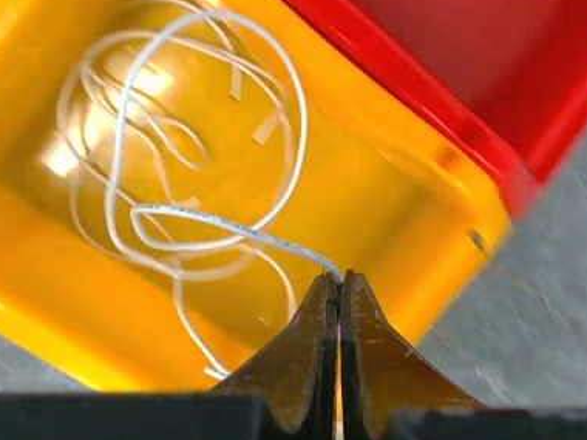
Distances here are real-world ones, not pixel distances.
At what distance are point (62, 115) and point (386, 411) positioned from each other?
0.193 meters

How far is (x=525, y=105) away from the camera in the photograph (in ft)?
0.753

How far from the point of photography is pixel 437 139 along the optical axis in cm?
17.4

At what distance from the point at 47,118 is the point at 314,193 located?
104 millimetres

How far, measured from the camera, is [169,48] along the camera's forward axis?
23.1 centimetres

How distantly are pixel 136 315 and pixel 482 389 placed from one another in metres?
0.164

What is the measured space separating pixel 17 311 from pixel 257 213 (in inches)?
3.97

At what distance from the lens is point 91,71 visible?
223 millimetres

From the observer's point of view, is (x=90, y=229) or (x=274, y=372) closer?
(x=274, y=372)

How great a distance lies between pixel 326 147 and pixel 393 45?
0.083 m

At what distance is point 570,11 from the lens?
0.786 feet

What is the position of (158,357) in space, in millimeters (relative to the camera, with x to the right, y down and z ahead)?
(-43, 45, 201)

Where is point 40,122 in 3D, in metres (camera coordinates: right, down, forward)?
(-0.092, -0.036, 0.230)

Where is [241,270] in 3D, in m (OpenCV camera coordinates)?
(-0.021, 0.021, 0.253)

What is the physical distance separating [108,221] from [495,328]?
17.6 cm

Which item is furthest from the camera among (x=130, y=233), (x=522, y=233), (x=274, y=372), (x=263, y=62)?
(x=522, y=233)

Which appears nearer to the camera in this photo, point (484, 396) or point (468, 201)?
point (468, 201)

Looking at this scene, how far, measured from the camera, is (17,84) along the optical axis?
7.30 inches

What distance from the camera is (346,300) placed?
0.415ft

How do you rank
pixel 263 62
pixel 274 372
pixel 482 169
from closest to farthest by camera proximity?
pixel 274 372 < pixel 482 169 < pixel 263 62

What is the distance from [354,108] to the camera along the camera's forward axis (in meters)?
0.173

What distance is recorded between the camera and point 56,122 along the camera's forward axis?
0.232 metres

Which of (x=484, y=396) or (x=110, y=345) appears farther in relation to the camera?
(x=484, y=396)
